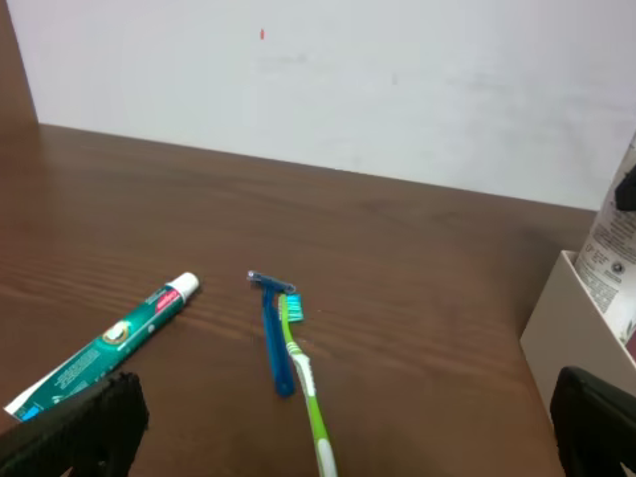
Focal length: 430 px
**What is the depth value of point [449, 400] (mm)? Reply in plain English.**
Roughly 296 mm.

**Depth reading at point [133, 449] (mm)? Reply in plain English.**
Somewhere near 94 mm.

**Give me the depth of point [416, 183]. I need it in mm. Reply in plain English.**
Somewhere near 607 mm.

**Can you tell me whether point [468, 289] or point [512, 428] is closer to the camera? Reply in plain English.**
Should be point [512, 428].

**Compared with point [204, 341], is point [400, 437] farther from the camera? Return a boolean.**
false

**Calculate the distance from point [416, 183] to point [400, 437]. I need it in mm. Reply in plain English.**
About 404 mm.

